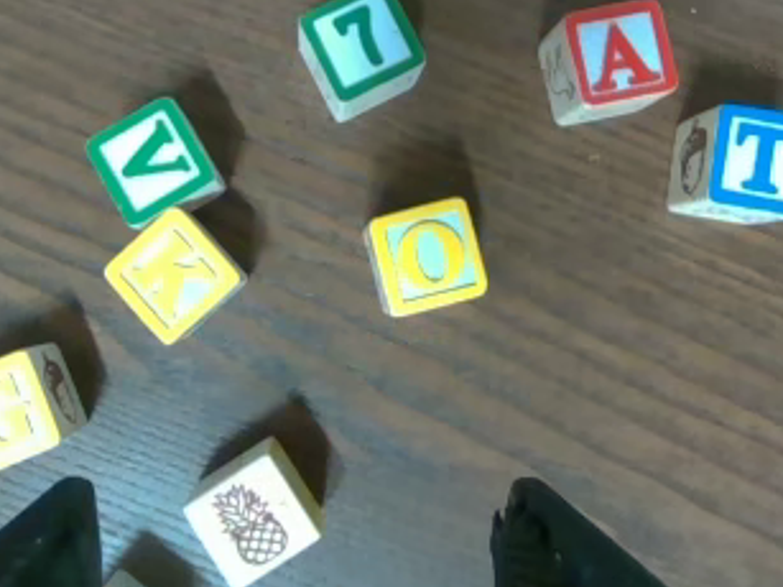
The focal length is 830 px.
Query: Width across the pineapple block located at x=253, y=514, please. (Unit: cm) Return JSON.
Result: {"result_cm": 3.4}
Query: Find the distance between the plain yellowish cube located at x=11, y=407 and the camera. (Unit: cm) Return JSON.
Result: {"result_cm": 24.3}
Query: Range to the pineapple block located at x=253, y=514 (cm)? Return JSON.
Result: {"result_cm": 24.0}
